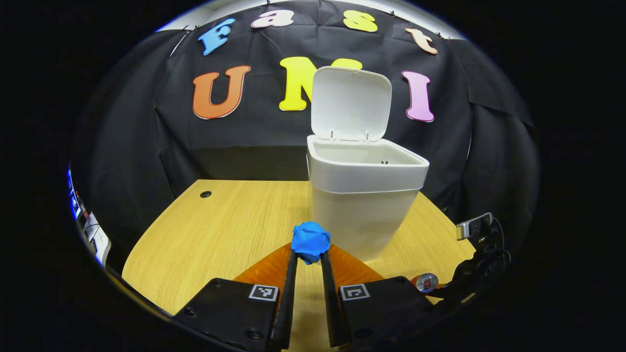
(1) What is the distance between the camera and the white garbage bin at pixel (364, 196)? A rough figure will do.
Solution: ~8 in
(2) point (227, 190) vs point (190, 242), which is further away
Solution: point (227, 190)
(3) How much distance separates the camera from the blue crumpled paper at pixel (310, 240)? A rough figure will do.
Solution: ~5 in
